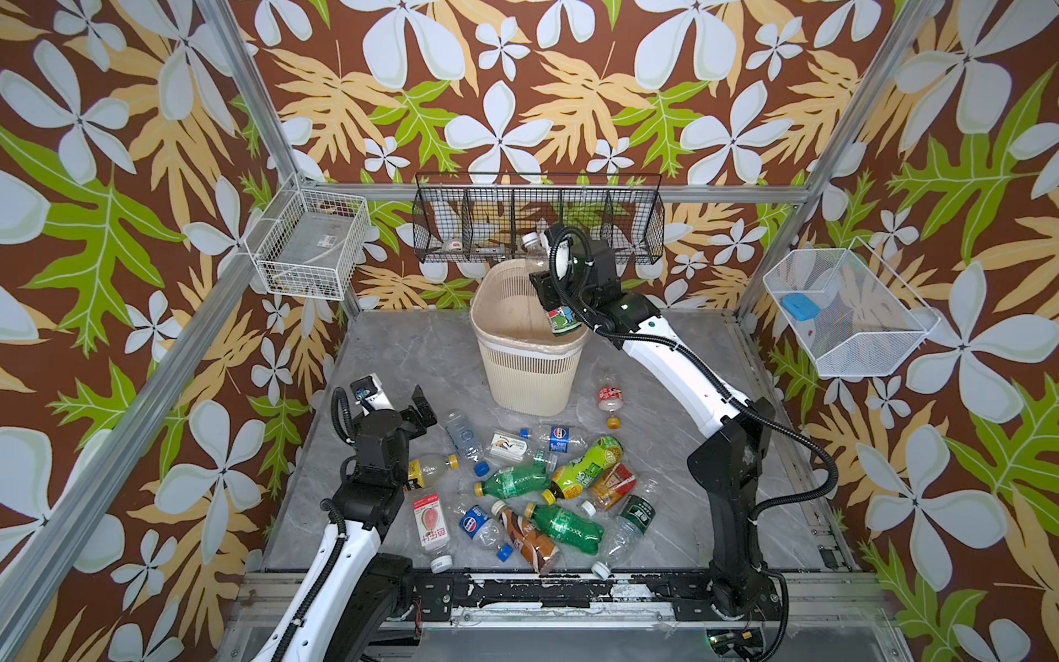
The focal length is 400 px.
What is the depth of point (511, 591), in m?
0.77
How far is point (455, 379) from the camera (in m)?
1.07
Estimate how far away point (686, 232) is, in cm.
104.8
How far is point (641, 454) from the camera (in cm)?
94.5
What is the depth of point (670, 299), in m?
1.24
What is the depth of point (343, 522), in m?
0.52
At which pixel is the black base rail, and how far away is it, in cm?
(461, 598), 76.4 cm
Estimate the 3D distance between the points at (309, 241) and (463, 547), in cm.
72.2
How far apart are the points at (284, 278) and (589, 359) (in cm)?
73.5
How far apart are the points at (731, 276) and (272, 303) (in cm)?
117.3
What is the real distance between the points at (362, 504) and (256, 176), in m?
0.70
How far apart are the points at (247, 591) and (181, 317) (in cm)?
52.8
